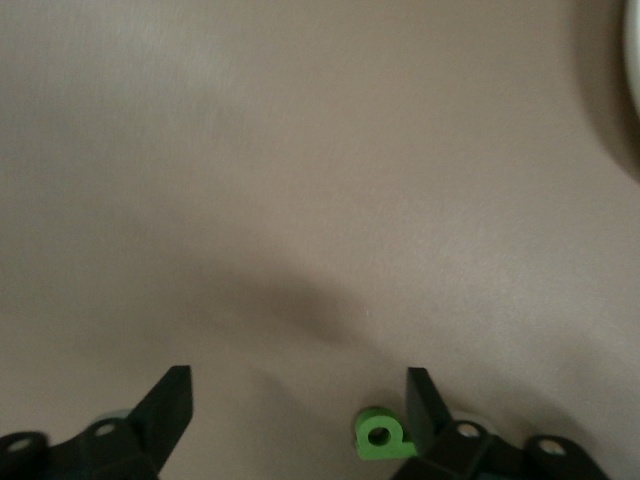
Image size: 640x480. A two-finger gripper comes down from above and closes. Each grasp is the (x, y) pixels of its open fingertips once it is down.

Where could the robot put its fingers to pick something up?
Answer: [[334, 446], [419, 417]]

